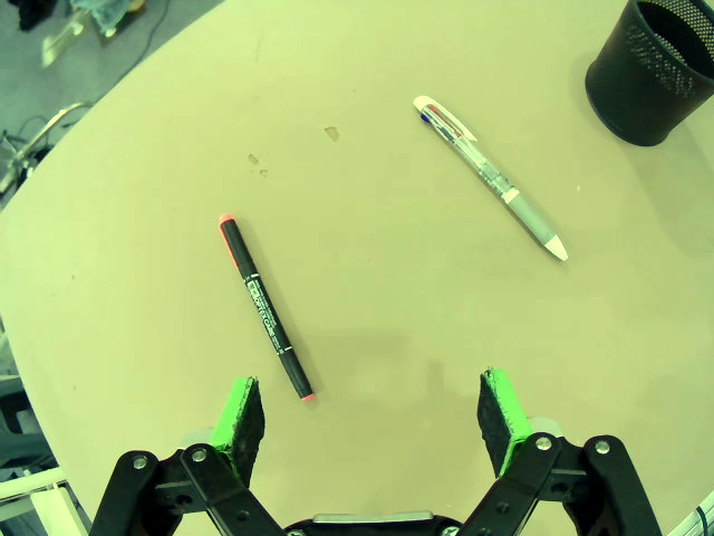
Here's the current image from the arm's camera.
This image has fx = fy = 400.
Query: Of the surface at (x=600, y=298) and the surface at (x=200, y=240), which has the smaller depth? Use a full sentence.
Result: Measured from the camera, the closer of the surface at (x=600, y=298) and the surface at (x=200, y=240) is the surface at (x=600, y=298).
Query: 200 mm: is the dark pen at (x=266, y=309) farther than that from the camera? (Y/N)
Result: Y
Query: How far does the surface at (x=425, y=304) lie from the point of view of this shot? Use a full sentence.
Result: From where the picture was taken, the surface at (x=425, y=304) is about 242 mm away.
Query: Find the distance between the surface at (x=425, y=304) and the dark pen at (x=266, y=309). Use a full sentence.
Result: The estimated distance from the dark pen at (x=266, y=309) to the surface at (x=425, y=304) is 99 mm.
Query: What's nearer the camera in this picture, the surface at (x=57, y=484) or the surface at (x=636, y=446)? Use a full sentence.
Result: The nearer to the camera, of the surface at (x=57, y=484) and the surface at (x=636, y=446), is the surface at (x=636, y=446).
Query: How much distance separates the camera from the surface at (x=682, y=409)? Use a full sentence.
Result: In this image, the depth of the surface at (x=682, y=409) is roughly 206 mm.
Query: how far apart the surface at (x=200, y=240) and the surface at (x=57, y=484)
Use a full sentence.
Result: The Euclidean distance from the surface at (x=200, y=240) to the surface at (x=57, y=484) measures 968 mm.
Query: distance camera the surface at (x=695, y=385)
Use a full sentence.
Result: Relative to the camera, the surface at (x=695, y=385) sits at a depth of 206 mm.
